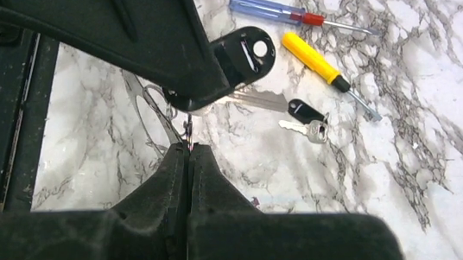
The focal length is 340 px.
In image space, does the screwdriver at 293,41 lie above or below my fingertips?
above
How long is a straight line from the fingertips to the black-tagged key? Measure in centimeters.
25.3
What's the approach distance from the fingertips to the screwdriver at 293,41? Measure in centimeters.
24.3
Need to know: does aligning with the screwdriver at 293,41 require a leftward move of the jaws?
no
